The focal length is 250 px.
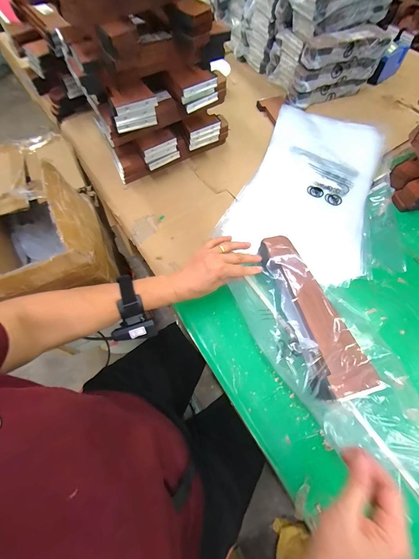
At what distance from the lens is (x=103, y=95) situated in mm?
512

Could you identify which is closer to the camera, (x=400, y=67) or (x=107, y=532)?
(x=107, y=532)

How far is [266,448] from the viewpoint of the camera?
0.382m

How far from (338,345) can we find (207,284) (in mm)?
230

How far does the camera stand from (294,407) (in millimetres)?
406

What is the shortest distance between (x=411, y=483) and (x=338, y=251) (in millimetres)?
389

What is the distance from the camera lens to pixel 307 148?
638 millimetres

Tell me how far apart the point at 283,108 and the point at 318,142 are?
160 millimetres

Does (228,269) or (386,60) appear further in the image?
(386,60)

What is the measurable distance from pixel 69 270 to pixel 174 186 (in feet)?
1.107

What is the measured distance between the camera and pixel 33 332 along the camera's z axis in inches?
12.51

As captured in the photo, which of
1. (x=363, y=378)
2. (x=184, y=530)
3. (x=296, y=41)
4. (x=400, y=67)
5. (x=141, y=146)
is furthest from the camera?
(x=400, y=67)

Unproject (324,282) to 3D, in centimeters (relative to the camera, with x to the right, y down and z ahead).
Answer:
(21.8, 0.6, 48.2)

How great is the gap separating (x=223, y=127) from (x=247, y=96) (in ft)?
0.666

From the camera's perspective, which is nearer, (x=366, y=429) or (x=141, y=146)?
(x=366, y=429)

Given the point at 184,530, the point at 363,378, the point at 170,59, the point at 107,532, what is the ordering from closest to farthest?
the point at 107,532 → the point at 184,530 → the point at 363,378 → the point at 170,59

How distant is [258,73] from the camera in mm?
812

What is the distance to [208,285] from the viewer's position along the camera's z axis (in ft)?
1.397

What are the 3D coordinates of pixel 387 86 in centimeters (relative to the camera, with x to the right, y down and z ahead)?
(54.3, -58.6, 77.2)

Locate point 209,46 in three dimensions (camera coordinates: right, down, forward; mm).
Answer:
(0, -444, 484)

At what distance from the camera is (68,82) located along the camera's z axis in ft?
2.229

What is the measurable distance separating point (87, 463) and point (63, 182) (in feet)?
1.729

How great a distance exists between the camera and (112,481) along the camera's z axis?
0.224m
